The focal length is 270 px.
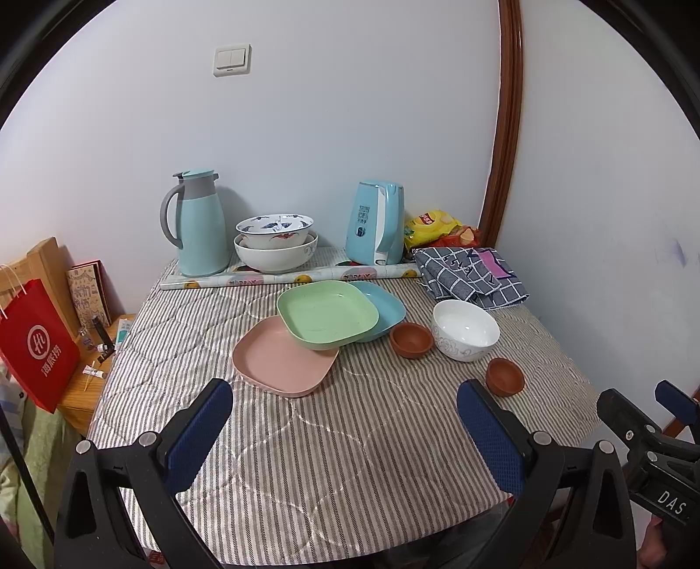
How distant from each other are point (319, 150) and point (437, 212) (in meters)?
0.369

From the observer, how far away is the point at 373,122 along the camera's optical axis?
1.921 feet

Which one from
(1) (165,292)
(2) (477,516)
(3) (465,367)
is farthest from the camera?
(1) (165,292)

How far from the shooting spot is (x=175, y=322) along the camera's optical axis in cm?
43.6

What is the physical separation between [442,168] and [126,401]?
3.034 feet

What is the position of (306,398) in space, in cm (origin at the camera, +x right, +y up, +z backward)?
(-5.1, -12.5, -34.1)

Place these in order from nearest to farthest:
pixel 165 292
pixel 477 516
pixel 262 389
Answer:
pixel 477 516 → pixel 262 389 → pixel 165 292

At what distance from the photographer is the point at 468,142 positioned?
2.155 ft

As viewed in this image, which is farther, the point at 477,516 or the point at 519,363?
the point at 519,363

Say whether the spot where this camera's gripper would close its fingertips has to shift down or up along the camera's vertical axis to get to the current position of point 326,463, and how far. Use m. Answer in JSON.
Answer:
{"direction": "down", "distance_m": 0.147}

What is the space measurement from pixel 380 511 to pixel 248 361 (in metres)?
0.276

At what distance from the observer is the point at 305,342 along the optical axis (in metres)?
0.355

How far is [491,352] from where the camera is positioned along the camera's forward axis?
1.444 ft

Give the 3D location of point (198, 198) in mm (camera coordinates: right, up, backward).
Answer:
(-314, 227, -480)

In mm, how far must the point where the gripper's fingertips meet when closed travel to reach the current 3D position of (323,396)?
235

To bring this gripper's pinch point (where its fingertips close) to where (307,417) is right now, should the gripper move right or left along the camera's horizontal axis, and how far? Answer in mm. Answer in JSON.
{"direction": "left", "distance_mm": 48}

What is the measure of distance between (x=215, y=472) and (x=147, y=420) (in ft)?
0.424

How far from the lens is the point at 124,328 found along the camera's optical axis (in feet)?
1.855

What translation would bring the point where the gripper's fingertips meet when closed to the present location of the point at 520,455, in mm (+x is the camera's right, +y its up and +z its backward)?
(53, -11, 72)

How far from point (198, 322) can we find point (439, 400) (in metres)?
0.429

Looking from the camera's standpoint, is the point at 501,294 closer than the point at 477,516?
No

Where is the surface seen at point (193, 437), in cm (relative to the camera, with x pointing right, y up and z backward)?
(-5.1, -4.5, -7.2)

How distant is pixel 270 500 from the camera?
0.735ft

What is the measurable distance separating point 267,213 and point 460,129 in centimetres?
62.4

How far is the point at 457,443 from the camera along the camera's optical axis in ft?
0.973

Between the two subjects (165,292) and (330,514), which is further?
(165,292)

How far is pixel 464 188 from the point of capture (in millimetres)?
747
